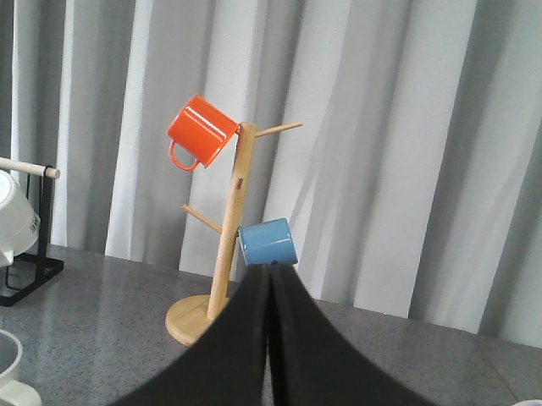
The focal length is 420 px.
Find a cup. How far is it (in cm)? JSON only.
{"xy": [200, 128], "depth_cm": 51.8}
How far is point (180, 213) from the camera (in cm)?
75.7
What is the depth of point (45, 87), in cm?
72.0
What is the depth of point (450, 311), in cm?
71.9
